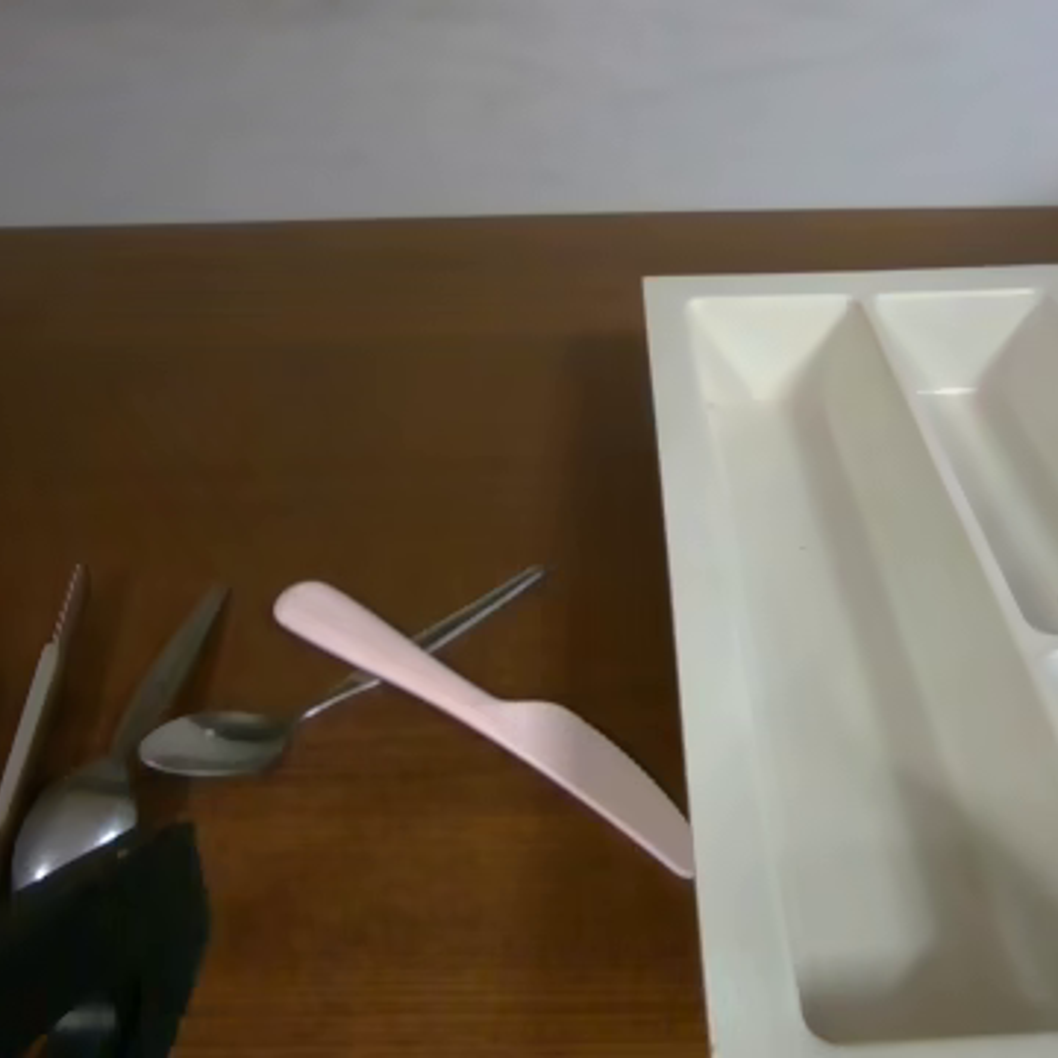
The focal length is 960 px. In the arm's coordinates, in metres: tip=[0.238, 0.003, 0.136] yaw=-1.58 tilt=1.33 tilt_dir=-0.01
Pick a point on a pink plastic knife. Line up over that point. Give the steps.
Pink plastic knife: pixel (486, 724)
Going straight down, the gripper lands: below the image
Error right in the image ~ -0.053 m
Error up in the image ~ 0.137 m
Image right, in the arm's axes = (cos(yaw), sin(yaw)) = (cos(-1.58), sin(-1.58)) = (-0.009, -1.000)
Image up, in the arm's axes = (-sin(yaw), cos(yaw)) = (1.000, -0.009)
Move = error right * image right + error up * image up = -0.053 * (-0.009, -1.000) + 0.137 * (1.000, -0.009) = (0.137, 0.052) m
Goal = tip + move = (0.238, 0.003) + (0.137, 0.052) = (0.375, 0.055) m
Distance to move = sqrt(0.137**2 + 0.052**2) = 0.147 m
Lined up before the move (within 0.02 m)? 0.147 >= 0.02, so no
